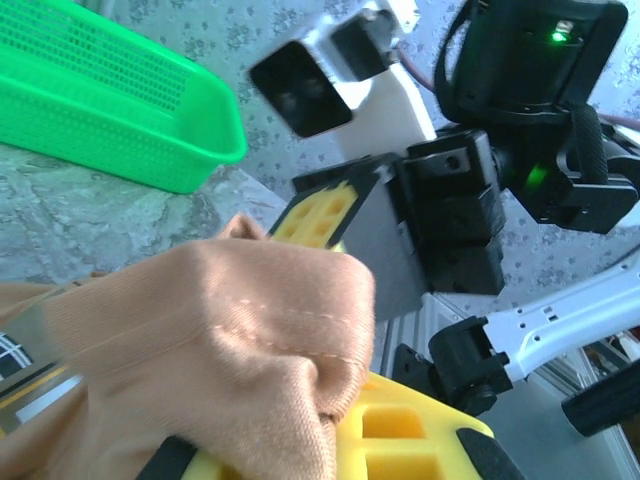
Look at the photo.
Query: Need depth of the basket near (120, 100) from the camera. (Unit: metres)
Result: ~0.605 m.
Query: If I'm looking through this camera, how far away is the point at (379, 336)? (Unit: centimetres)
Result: ~57.4 cm.
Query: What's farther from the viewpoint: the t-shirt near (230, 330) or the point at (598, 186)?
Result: The point at (598, 186).
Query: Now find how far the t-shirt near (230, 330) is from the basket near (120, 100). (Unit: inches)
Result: ~26.2 in.
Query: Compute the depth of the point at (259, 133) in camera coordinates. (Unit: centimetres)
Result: ~72.2 cm.
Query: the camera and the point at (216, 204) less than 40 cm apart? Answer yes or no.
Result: No.
